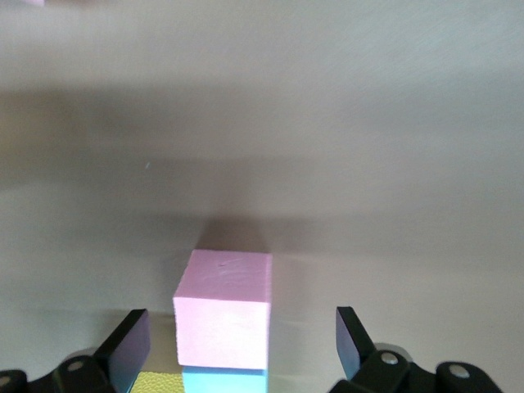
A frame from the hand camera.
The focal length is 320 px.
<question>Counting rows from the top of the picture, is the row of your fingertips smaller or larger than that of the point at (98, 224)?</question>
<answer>larger</answer>
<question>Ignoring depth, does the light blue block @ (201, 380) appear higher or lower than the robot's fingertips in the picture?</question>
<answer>lower</answer>
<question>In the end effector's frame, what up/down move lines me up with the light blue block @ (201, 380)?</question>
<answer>down by 7.6 cm</answer>
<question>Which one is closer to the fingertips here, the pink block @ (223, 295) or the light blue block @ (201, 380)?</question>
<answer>pink block</answer>
